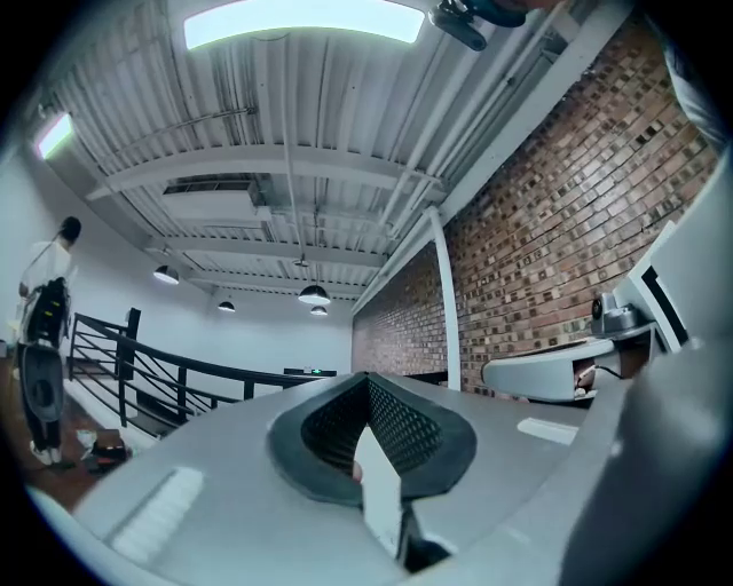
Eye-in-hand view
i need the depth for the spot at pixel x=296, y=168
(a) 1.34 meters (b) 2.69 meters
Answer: a
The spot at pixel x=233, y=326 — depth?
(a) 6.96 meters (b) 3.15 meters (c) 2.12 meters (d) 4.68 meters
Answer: d
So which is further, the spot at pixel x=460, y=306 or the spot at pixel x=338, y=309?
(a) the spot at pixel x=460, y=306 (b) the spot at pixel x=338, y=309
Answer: b
